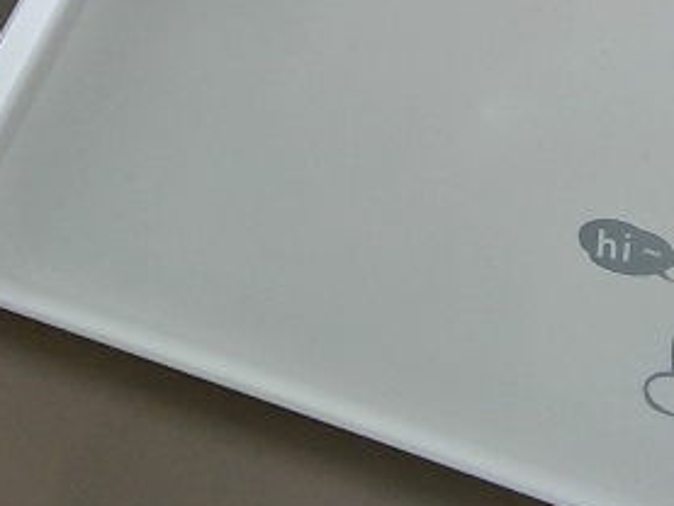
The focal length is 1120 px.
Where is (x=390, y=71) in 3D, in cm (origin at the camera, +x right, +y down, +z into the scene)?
(1.7, -5.8, 35.6)

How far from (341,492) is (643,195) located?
0.13m

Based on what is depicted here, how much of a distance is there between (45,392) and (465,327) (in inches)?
4.76

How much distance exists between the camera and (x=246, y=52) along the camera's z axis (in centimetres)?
35.9

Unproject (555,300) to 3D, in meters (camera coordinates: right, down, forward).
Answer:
(0.064, 0.013, 0.331)

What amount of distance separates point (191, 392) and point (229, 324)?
0.02 m

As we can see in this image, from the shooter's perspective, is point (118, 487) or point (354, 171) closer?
point (118, 487)

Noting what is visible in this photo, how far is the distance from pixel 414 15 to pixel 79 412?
0.530ft

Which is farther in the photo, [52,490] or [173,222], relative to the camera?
[173,222]

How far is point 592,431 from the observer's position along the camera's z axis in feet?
1.05

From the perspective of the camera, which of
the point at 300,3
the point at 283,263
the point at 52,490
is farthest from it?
the point at 300,3

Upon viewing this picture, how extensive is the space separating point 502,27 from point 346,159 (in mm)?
69

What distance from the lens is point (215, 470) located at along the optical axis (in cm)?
31.6

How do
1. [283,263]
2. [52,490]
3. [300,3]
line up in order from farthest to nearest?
[300,3] → [283,263] → [52,490]

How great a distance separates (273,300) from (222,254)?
2.1 centimetres

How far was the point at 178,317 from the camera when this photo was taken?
0.33 m

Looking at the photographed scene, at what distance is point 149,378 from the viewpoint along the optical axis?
1.066ft

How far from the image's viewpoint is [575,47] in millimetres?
358

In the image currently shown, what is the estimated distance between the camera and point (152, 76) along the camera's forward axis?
35.6cm

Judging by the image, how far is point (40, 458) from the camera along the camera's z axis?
31.7cm

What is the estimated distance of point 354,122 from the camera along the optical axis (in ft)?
1.15

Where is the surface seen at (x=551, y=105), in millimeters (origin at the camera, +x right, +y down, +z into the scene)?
(67, -46, 351)
